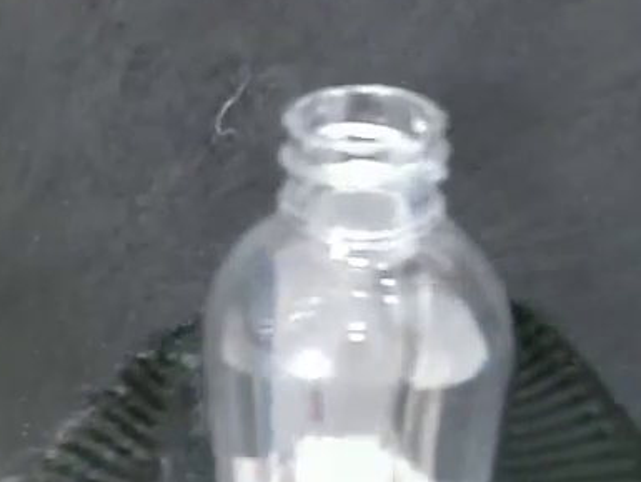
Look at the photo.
**Question:** Let me know the depth of the spot at pixel (130, 309). Report lengths in inches.
**Answer:** 5.7 inches.

**Question:** Which is the more distant of the spot at pixel (516, 39) and the spot at pixel (623, 341)?
**Answer:** The spot at pixel (623, 341).

**Question:** how far between the spot at pixel (618, 19) and the spot at pixel (613, 164)
Report lengths in inches.
**Answer:** 0.9 inches.

**Question:** What distance separates the spot at pixel (613, 164) from the camera? Report lengths in inches.
**Answer:** 5.0 inches.

**Question:** Estimate the true distance between the spot at pixel (268, 87) and the spot at pixel (516, 39). Report lengths in inches.
**Answer:** 1.5 inches.

**Question:** How far does the spot at pixel (618, 19) lie from the point of view of this shot? Report lengths in inches.
**Answer:** 4.5 inches.

**Question:** Work out how far the spot at pixel (541, 37) is from the spot at pixel (623, 341). Report lengths in inches.
**Answer:** 2.4 inches.

